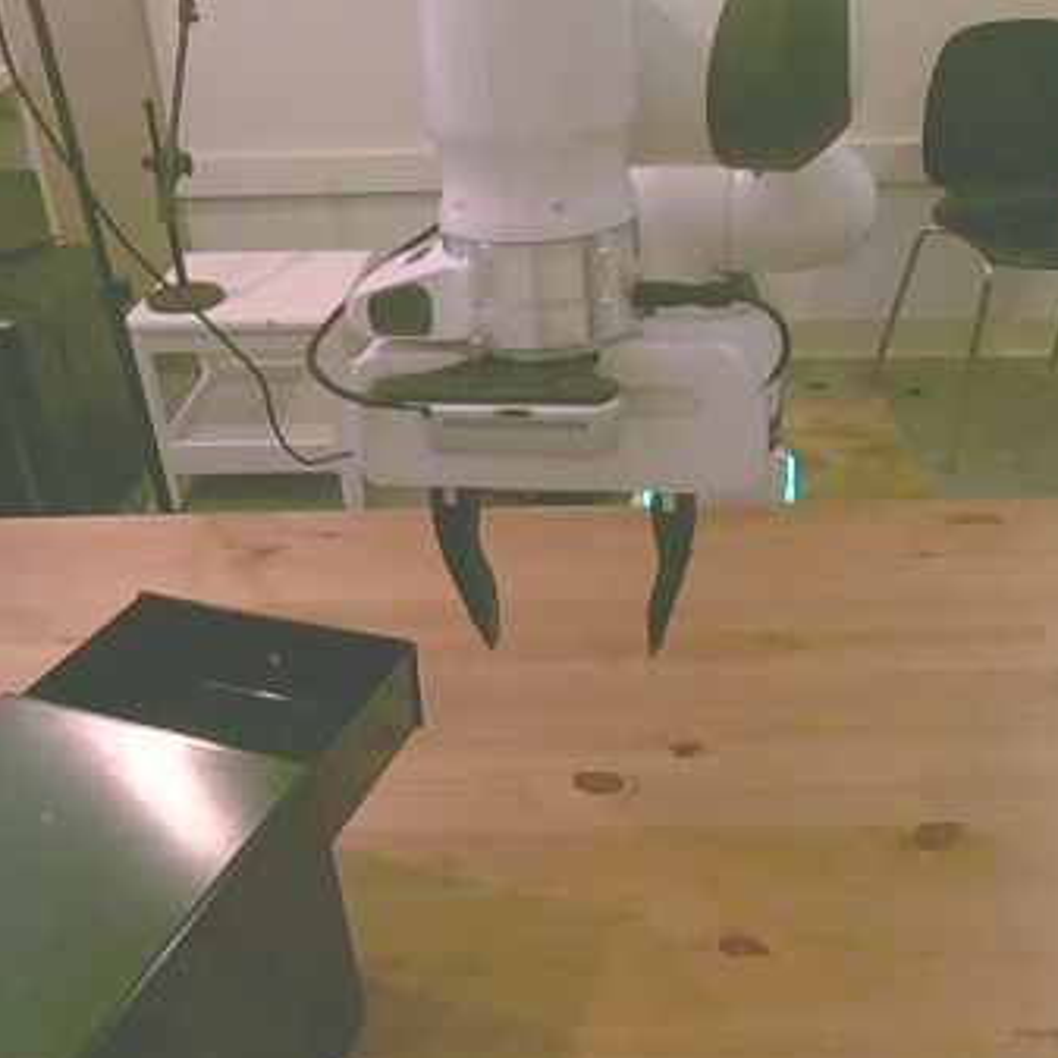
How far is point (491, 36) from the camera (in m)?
0.461
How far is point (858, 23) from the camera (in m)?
0.519
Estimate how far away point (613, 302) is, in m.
0.521
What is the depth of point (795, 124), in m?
0.525
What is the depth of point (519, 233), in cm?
49.6
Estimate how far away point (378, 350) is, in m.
0.555
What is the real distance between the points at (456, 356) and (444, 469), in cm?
6.2
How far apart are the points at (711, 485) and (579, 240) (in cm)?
12.8
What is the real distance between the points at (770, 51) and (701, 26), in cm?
3.2
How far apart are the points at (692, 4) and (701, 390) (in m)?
0.160
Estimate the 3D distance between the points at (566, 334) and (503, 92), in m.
0.098
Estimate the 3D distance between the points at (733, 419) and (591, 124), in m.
0.139
